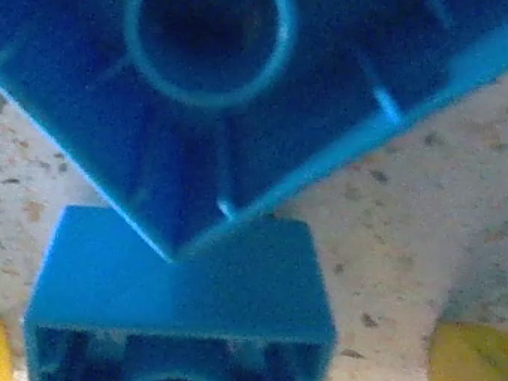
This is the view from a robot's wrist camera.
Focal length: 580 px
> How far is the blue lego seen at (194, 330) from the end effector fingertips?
39 mm
